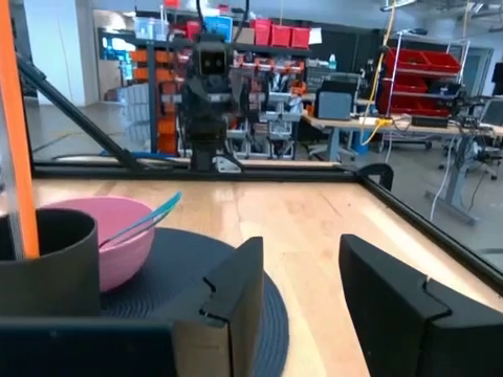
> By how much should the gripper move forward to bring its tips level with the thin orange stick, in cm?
about 6.6 cm
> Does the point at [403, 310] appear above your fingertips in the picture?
no
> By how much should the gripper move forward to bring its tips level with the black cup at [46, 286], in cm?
about 6.9 cm
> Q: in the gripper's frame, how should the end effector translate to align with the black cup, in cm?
left by 14.1 cm and down by 6.7 cm
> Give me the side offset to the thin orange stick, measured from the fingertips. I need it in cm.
left by 13.7 cm
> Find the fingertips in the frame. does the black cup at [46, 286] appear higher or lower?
lower
